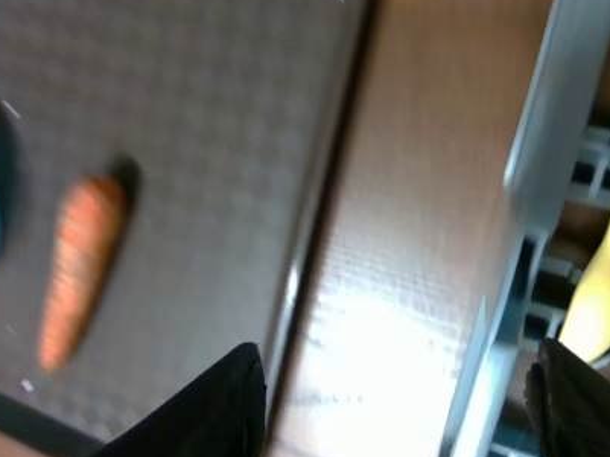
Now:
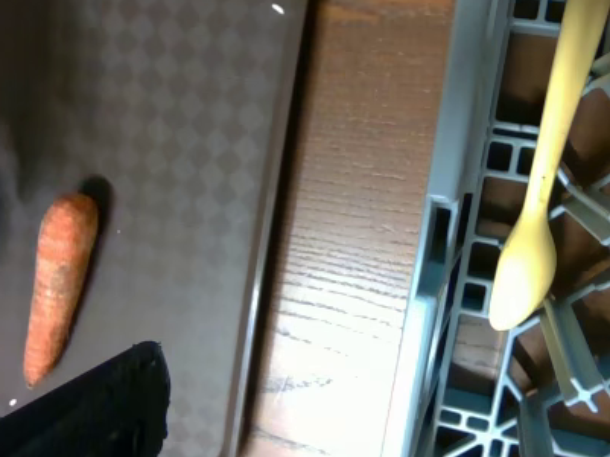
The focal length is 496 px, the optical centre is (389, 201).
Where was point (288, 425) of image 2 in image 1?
[314, 441]
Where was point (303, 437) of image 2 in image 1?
out of view
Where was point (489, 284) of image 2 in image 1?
[555, 312]
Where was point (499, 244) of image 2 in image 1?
[574, 270]
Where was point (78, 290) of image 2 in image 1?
[99, 278]
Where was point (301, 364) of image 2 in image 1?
[332, 379]
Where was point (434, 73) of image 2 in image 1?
[509, 70]
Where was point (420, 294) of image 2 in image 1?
[498, 341]
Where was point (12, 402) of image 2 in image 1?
[25, 384]
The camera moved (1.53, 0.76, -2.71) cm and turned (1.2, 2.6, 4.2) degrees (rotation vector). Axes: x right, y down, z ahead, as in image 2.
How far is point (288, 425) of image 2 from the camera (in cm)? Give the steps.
Match in image 1: (314, 441)
Lens distortion: small
Without the rotation = (314, 441) rotated by (-1.2, -2.6, -4.2) degrees = (308, 462)
Disparity in y = 462 - 425 = 37 px
Pixels from centre = 462 - 201 = 261 px
Depth = (focal length * move down - pixels from centre * move ahead) / disparity = (496 * 0.76 - 261 * (-2.71)) / 37 = (376.96 - (-707.31)) / 37 = 1084.27 / 37 = 29.3 cm
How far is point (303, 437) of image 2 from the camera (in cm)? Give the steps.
Match in image 1: out of view, so can't triangulate
Estimated depth: about 28.4 cm
